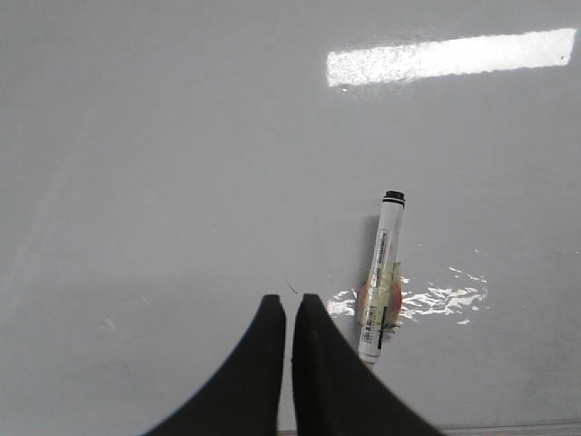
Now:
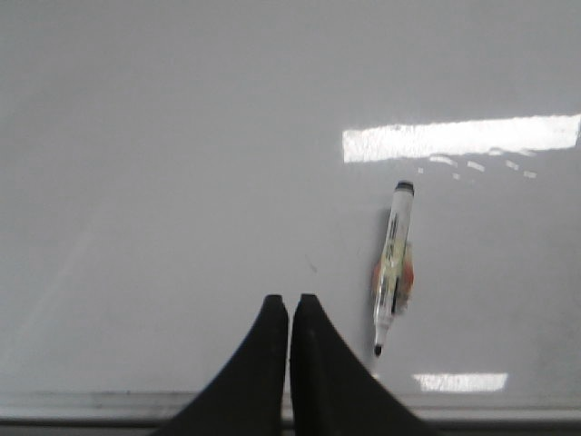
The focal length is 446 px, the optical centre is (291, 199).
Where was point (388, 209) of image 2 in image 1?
[375, 218]
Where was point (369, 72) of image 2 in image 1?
[356, 45]
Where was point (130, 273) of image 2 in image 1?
[84, 299]
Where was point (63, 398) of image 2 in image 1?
out of view
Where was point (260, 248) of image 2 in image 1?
[232, 267]
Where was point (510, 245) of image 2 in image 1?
[508, 260]
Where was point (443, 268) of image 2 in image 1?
[434, 287]
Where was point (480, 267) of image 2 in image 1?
[474, 285]
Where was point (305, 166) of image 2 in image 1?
[281, 167]
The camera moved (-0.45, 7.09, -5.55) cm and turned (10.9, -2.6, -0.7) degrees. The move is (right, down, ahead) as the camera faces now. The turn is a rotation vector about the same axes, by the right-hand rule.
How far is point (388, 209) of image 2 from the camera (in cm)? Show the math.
In image 1: (375, 218)
Lens distortion: small
Corrected for the turn = (375, 218) rotated by (-10.9, 2.6, 0.7) degrees = (398, 307)
Shift in y = 307 - 209 = 98 px
Pixels from centre = 307 - 199 = 108 px
Depth = (focal length * move down - pixels from centre * move ahead) / shift = (446 * 7.09 - 108 * (-5.55)) / 98 = (3162.14 - (-599.4)) / 98 = 3761.54 / 98 = 38.4 cm
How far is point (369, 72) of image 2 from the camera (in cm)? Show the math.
In image 1: (356, 45)
Lens distortion: small
Corrected for the turn = (356, 45) rotated by (-10.9, 2.6, 0.7) degrees = (375, 135)
Shift in y = 135 - 72 = 63 px
Pixels from centre = 135 - 199 = -64 px
Depth = (focal length * move down - pixels from centre * move ahead) / shift = (446 * 7.09 - (-64) * (-5.55)) / 63 = (3162.14 - 355.2) / 63 = 2806.94 / 63 = 44.6 cm
